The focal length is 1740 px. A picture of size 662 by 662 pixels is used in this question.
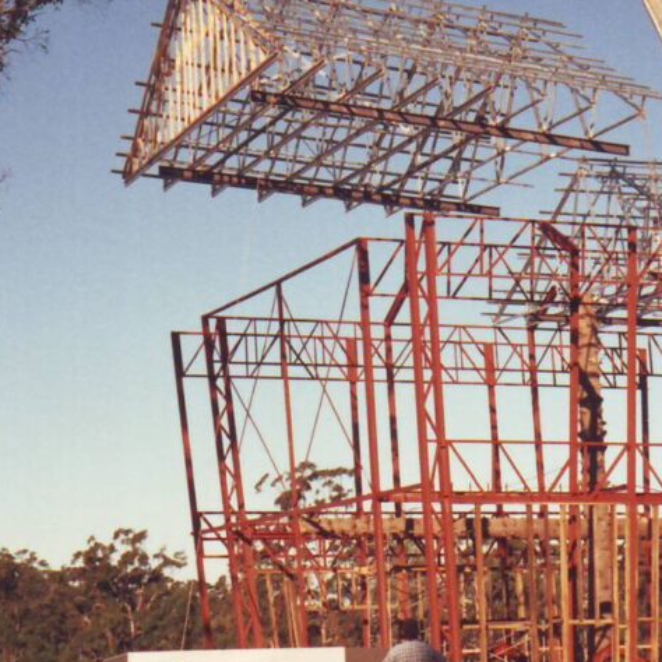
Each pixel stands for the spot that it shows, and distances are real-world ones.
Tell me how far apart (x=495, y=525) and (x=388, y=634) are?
14.8 ft

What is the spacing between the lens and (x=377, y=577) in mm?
29890

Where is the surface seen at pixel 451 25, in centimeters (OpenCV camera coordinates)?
(207, -523, 2959)

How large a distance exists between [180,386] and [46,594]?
3437cm

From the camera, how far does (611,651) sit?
33.2 m

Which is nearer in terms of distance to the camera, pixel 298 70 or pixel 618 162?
pixel 298 70

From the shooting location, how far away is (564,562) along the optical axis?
3192cm

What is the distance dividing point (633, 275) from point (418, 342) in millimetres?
4302

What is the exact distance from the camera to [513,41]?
1188 inches

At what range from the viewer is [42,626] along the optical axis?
64.0 metres

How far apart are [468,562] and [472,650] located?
2.51 metres

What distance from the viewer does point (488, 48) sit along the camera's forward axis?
29897 millimetres

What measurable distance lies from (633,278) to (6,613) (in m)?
39.6

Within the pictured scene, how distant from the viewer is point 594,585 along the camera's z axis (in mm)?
32828

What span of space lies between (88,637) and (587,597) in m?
33.7

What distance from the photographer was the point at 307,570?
36096 mm

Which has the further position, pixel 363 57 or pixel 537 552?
pixel 537 552

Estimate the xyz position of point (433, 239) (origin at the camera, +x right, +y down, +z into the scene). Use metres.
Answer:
(1.76, -1.57, 29.73)

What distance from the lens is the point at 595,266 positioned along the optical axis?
35577 mm

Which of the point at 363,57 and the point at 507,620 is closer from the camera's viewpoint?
the point at 363,57

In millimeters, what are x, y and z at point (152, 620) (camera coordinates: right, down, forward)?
(-6701, 10943, 66447)
